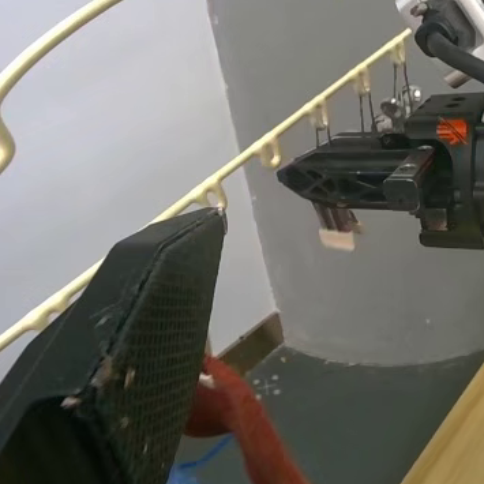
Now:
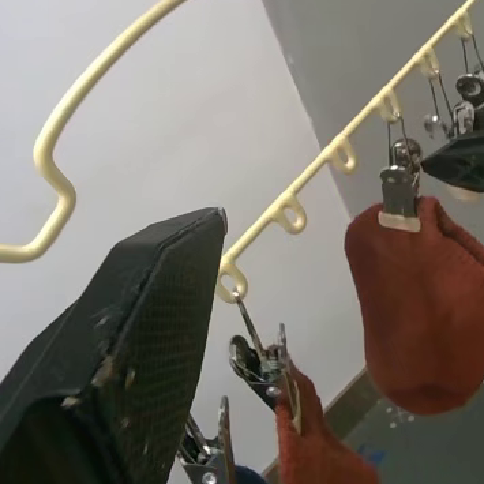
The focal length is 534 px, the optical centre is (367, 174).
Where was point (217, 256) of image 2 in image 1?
on the gripper
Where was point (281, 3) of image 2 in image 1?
out of view
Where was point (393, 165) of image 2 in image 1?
moved
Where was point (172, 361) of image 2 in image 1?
on the gripper
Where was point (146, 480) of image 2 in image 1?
on the gripper
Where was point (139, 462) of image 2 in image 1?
on the gripper
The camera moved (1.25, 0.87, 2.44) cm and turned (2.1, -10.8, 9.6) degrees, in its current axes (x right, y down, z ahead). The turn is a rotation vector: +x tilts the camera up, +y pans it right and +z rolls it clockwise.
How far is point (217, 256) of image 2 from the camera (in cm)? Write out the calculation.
Match in image 1: it moves with the camera, so can't triangulate
Depth ≈ 9.8 cm
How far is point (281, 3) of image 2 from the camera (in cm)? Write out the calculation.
Match in image 1: out of view, so can't triangulate
Depth ≈ 91.2 cm
